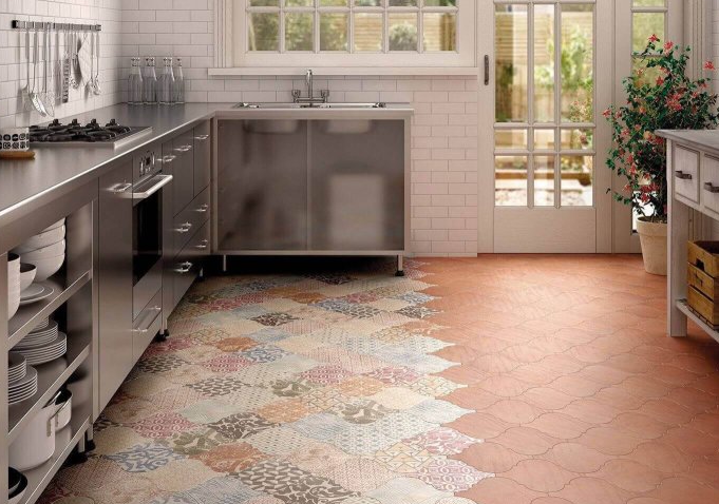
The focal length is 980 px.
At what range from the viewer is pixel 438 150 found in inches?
260

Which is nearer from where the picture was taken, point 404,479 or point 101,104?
point 404,479

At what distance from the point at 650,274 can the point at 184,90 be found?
128 inches

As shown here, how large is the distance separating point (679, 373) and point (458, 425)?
3.77ft

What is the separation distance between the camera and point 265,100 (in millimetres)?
6585

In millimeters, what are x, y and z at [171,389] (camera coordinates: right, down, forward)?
(-741, 543, 3850)

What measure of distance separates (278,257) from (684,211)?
9.36ft

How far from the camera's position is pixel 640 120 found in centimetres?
610

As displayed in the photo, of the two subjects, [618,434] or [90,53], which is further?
[90,53]

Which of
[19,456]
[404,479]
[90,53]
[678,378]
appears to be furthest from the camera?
[90,53]

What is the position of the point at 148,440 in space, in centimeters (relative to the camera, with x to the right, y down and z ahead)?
(-71, 64, 330)

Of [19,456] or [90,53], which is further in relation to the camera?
[90,53]

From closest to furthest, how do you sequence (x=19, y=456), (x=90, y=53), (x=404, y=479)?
(x=19, y=456)
(x=404, y=479)
(x=90, y=53)

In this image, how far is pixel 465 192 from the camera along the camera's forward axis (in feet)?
21.7

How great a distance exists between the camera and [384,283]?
5.83 m

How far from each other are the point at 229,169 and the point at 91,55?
3.34 ft

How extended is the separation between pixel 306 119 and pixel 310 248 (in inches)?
30.4

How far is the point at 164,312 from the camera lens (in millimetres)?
4345

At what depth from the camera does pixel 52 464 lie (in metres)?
2.66

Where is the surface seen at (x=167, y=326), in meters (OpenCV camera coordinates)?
(-0.93, 0.36, 4.72)

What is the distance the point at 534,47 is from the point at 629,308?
2237mm

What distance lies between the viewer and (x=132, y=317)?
3661 millimetres

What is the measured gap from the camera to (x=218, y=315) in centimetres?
504
